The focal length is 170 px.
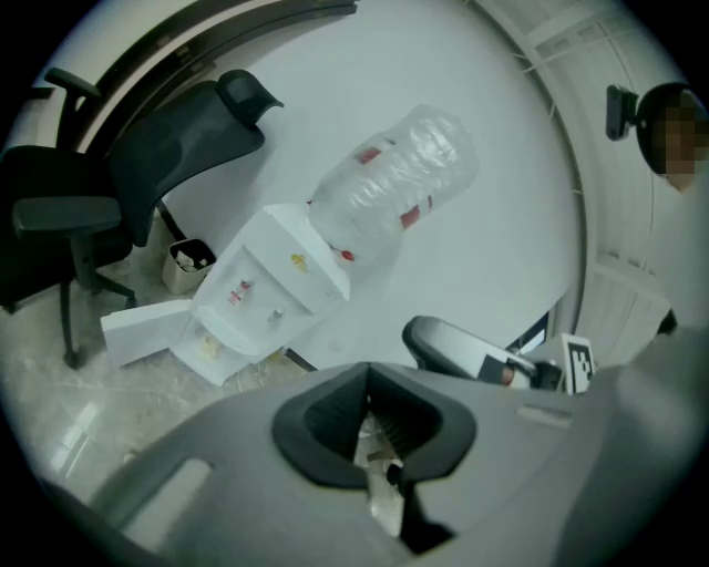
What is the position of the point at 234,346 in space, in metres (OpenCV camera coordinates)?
(-0.383, 0.197, 0.429)

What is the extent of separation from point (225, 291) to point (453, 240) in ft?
3.39

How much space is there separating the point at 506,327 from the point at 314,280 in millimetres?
1699

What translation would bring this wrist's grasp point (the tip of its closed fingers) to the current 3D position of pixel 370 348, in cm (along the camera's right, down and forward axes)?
(7.2, 39.0, 96.9)

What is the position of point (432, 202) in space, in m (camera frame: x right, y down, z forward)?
(0.194, -0.211, 0.394)

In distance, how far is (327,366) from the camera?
3.657ft

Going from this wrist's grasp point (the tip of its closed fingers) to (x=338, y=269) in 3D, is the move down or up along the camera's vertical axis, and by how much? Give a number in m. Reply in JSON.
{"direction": "up", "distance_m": 0.087}

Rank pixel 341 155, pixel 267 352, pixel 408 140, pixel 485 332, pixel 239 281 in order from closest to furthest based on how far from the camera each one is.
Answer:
pixel 408 140 → pixel 239 281 → pixel 267 352 → pixel 341 155 → pixel 485 332

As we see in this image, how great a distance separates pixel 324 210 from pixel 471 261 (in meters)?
0.92

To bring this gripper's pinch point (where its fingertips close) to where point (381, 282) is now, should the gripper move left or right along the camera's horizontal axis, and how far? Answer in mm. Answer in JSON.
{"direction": "right", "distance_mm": 117}

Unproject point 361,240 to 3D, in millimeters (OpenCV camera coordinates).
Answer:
(8, -105, 417)

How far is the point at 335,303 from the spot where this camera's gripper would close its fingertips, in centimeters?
30.6

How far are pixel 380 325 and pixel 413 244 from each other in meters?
0.52

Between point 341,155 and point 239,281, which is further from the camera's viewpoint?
point 341,155

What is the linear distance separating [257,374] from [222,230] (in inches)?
32.38

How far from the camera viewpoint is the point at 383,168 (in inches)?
13.29

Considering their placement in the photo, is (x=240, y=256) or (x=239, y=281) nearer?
(x=240, y=256)

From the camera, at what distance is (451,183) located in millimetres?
357

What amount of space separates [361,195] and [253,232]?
0.25 meters

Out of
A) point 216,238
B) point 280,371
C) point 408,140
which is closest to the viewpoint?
point 408,140

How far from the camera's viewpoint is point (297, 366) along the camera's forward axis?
109.6 centimetres

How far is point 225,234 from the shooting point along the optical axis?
0.74 metres

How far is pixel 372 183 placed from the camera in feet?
1.15

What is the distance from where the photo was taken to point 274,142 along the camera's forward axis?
0.59m

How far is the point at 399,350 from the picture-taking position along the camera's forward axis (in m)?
1.11

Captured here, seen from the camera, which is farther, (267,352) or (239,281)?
(267,352)

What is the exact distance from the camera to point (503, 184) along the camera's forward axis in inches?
28.36
